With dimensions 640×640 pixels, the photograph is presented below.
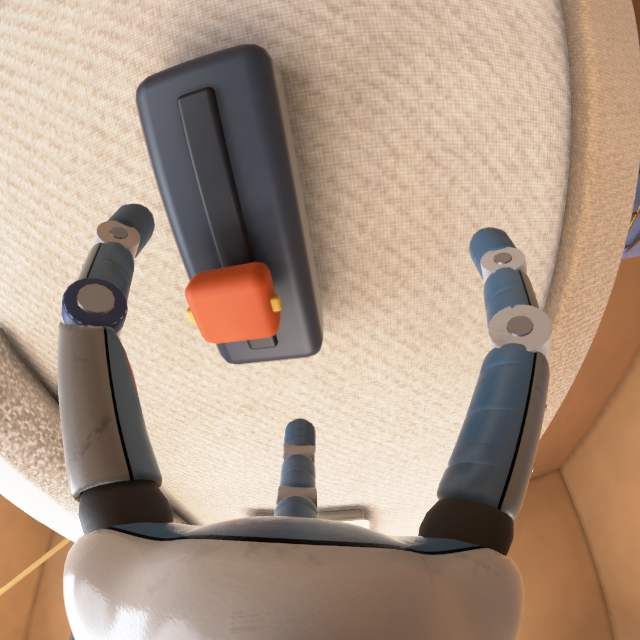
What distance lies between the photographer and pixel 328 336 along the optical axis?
0.331 m

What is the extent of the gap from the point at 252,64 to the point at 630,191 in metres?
0.361

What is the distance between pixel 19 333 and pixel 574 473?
2.703 meters

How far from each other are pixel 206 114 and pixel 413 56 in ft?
0.537

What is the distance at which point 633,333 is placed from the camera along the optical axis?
929 millimetres

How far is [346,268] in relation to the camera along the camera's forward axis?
0.284 m

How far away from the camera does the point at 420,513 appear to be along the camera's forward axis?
0.679 m

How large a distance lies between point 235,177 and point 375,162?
0.118m

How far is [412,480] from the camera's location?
546 mm

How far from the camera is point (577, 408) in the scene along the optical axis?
1.216 metres

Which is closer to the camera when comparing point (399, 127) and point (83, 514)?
point (83, 514)

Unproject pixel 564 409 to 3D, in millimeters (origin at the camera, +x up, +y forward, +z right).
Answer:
(-451, 1206, 1232)

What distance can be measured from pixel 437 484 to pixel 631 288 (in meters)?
1.101

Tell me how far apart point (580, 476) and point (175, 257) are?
2459mm

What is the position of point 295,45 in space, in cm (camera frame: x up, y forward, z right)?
(20.5, 17.1, -1.8)

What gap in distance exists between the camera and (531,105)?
185 mm

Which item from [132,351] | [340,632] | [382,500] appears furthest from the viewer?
[382,500]

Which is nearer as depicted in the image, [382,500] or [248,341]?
[248,341]

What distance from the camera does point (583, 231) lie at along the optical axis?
22.4cm

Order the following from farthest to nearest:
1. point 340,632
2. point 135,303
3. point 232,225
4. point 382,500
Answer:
point 382,500 → point 135,303 → point 232,225 → point 340,632

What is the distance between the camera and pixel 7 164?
0.192 meters

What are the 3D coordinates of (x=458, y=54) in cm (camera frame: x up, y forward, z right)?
(21.0, 16.9, 10.9)

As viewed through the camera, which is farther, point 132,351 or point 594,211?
point 132,351
